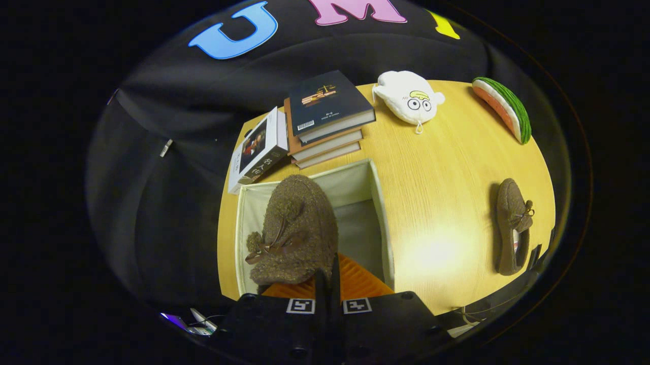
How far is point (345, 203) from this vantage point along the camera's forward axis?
1.047 ft

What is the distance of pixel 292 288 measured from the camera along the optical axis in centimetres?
8.5

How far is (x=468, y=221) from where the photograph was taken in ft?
0.80

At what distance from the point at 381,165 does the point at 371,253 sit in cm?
21.7

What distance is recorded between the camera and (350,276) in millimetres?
100

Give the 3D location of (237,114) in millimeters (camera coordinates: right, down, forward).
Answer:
(-430, -398, 621)

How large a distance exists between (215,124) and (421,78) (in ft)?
2.89

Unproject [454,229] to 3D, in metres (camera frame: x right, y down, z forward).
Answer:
(0.245, 0.093, 0.252)

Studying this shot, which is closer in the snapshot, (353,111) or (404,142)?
(353,111)

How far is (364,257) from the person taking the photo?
0.28 metres

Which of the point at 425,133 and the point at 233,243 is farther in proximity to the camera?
the point at 233,243

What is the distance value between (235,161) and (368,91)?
1.737 feet

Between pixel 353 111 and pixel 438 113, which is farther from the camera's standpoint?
pixel 438 113

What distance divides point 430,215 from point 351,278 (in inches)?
10.31

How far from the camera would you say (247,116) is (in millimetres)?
645

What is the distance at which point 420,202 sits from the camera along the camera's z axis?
0.986ft

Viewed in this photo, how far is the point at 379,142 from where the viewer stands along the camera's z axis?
383 mm
